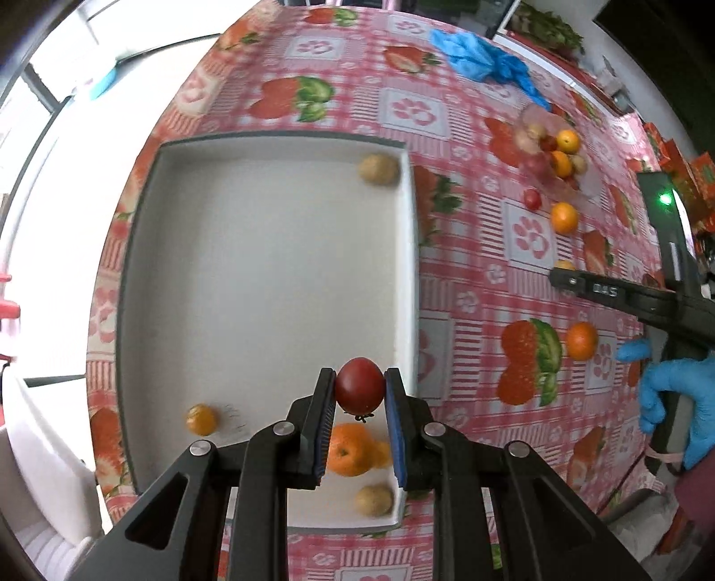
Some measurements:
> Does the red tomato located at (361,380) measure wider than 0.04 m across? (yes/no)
No.
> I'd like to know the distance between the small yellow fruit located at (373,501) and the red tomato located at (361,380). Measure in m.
0.130
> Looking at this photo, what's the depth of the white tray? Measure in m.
0.200
